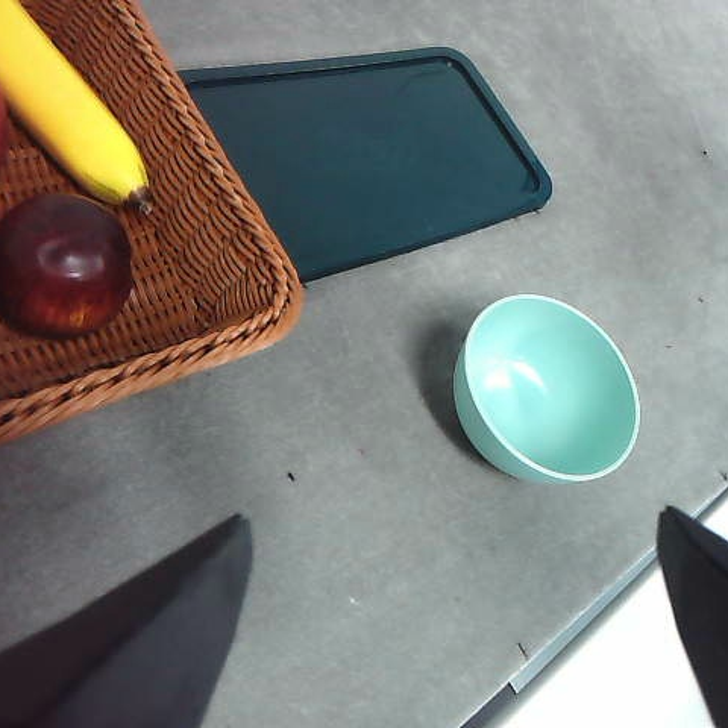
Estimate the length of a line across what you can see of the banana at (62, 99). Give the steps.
True size ≈ 3.7 cm
Endpoints: (27, 128), (83, 82)
Size in pixels = √((83 - 27)² + (128 - 82)²) = 72 px
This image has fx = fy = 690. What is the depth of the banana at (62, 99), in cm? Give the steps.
Distance = focal length × true size / size in pixels = 690 × 3.7 / 72 = 35.5 cm
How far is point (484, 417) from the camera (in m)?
0.385
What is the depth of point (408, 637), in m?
0.359
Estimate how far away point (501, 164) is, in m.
0.554
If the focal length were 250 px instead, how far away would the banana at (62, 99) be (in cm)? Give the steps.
Distance = focal length × true size / size in pixels = 250 × 3.7 / 72 = 12.8 cm
